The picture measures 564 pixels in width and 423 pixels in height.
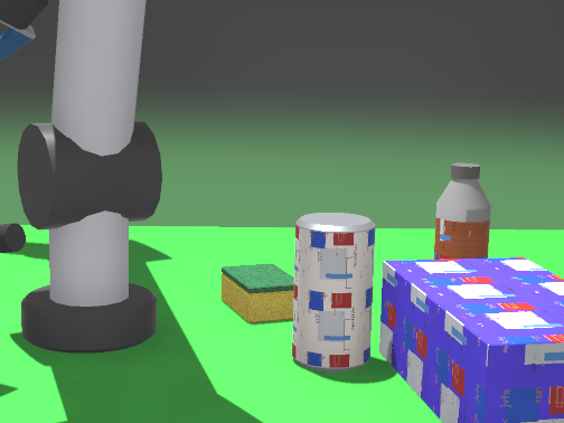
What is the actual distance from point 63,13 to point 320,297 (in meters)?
0.310

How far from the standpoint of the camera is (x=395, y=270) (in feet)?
2.769

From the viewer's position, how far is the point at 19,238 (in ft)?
2.574

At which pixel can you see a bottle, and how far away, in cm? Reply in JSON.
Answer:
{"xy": [462, 216], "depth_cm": 105.3}

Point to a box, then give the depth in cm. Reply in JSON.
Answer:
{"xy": [524, 359], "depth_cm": 66.1}

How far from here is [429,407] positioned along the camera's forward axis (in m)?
0.768

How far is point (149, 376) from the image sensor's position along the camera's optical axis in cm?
82.0

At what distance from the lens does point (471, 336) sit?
68.1 centimetres

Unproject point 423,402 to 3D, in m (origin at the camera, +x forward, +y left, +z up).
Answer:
(0.779, -0.107, -0.145)

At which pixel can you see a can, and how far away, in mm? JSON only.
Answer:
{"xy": [332, 291], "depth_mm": 824}

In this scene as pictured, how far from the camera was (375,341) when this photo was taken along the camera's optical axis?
0.922 m

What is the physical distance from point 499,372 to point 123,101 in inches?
15.23

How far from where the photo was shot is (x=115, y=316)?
2.860ft

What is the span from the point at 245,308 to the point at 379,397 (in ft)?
0.724

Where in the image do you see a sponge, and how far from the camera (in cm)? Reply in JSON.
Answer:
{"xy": [259, 292], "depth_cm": 96.4}

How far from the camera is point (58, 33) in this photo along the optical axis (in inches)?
33.15

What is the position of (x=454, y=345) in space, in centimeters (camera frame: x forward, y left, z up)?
(71.2, -12.0, -9.3)
